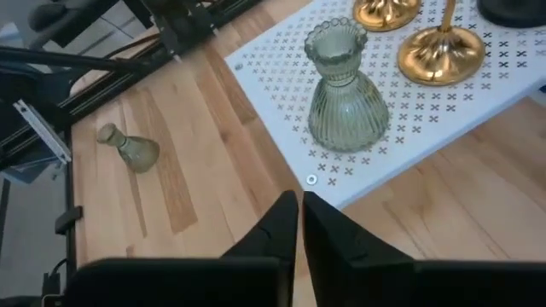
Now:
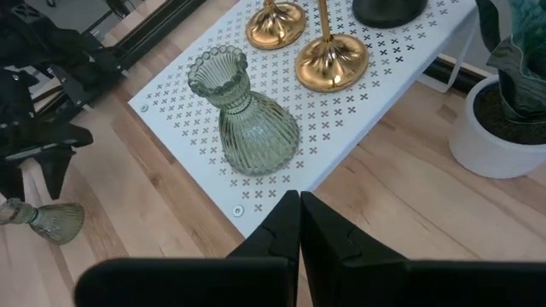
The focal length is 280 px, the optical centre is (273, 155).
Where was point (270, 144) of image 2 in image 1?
[360, 124]
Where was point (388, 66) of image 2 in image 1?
[506, 70]
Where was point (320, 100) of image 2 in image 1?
[417, 91]
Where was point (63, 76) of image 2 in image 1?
[162, 25]
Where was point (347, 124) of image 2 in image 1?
[442, 122]
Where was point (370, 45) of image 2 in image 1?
[489, 44]
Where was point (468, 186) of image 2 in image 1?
out of view
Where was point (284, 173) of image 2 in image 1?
[364, 155]
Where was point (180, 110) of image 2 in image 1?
[272, 74]
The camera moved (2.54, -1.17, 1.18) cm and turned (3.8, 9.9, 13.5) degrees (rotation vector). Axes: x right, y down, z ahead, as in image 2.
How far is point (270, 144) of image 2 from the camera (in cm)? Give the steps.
Match in image 1: (360, 124)
Lens distortion: small
Without the rotation = (360, 124) rotated by (-3.8, -9.9, -13.5) degrees = (302, 130)
Shift in x = 302 - 270 = 32 px
Pixels from centre = 302 - 273 = 29 px
Depth = (focal length * move right - pixels from centre * move ahead) / shift = (280 * 2.54 - 29 * 1.18) / 32 = (711.2 - 34.22) / 32 = 676.98 / 32 = 21.2 cm
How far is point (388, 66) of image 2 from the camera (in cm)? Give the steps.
Match in image 1: (506, 70)
Lens distortion: small
Without the rotation = (506, 70) rotated by (-3.8, -9.9, -13.5) degrees = (411, 58)
Shift in x = 411 - 388 = 23 px
Pixels from centre = 411 - 273 = 138 px
Depth = (focal length * move right - pixels from centre * move ahead) / shift = (280 * 2.54 - 138 * 1.18) / 23 = (711.2 - 162.84) / 23 = 548.36 / 23 = 23.8 cm
